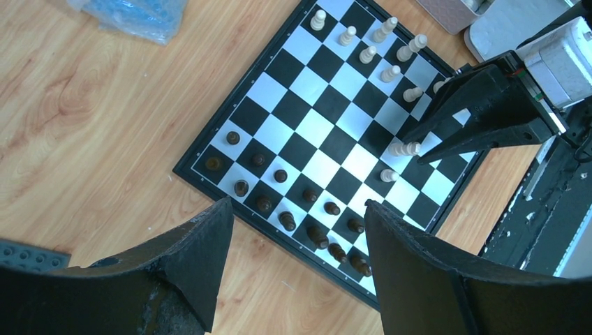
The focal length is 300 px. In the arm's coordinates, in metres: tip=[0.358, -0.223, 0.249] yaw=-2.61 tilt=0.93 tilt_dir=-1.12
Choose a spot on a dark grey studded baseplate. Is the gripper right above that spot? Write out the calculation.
Dark grey studded baseplate: pixel (33, 258)
Going straight down, the gripper lands at: (277, 191)
Error right in the picture: about -0.268 m
Error up in the picture: about -0.079 m
Picture right, in the arm's axes = (cos(yaw), sin(yaw)) = (cos(-2.61), sin(-2.61)) = (-0.862, -0.507)
Picture up, in the arm's axes = (-sin(yaw), cos(yaw)) = (0.507, -0.862)
Move = error right * picture right + error up * picture up = -0.268 * (-0.862, -0.507) + (-0.079) * (0.507, -0.862) = (0.191, 0.204) m
Goal = tip + move = (0.358, -0.223) + (0.191, 0.204) = (0.549, -0.019) m
Length of the move = sqrt(0.191^2 + 0.204^2) = 0.279 m
Lined up (within 0.02 m)? 0.279 >= 0.02, so no
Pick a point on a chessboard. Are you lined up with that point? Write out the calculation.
Chessboard: pixel (307, 122)
Going straight down, the gripper lands at: (277, 191)
Error right in the picture: about 0.035 m
Error up in the picture: about 0.083 m
Picture right, in the arm's axes = (cos(yaw), sin(yaw)) = (cos(-2.61), sin(-2.61)) = (-0.862, -0.507)
Picture up, in the arm's axes = (-sin(yaw), cos(yaw)) = (0.507, -0.862)
Move = error right * picture right + error up * picture up = 0.035 * (-0.862, -0.507) + 0.083 * (0.507, -0.862) = (0.012, -0.089) m
Goal = tip + move = (0.358, -0.223) + (0.012, -0.089) = (0.370, -0.312) m
Length of the move = sqrt(0.012^2 + (-0.089)^2) = 0.090 m
Lined up (within 0.02 m)? 0.090 >= 0.02, so no
